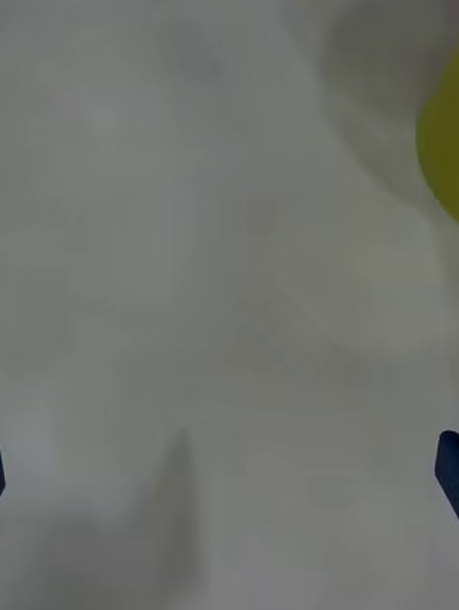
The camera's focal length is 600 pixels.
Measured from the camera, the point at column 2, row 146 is 0.35 m away.
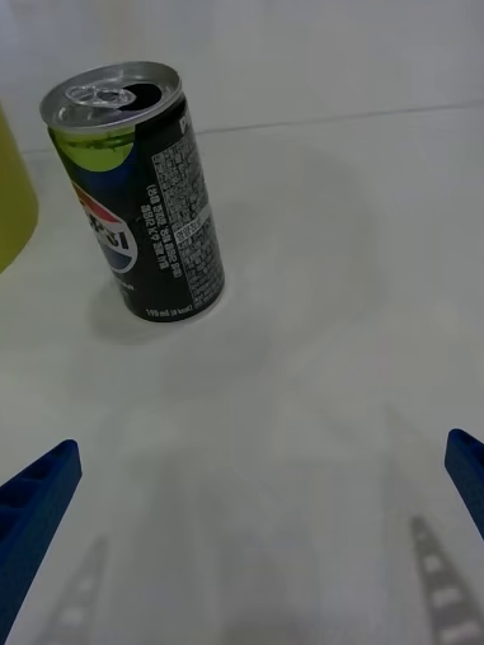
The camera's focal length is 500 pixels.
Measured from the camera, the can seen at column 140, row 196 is 0.19 m away.
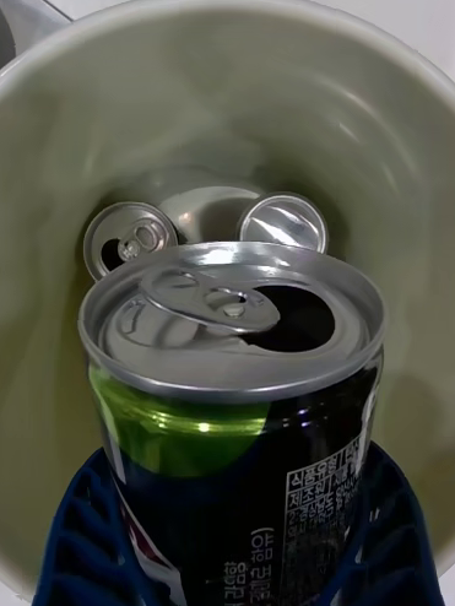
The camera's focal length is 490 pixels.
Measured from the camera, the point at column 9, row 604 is 0.38 m away.
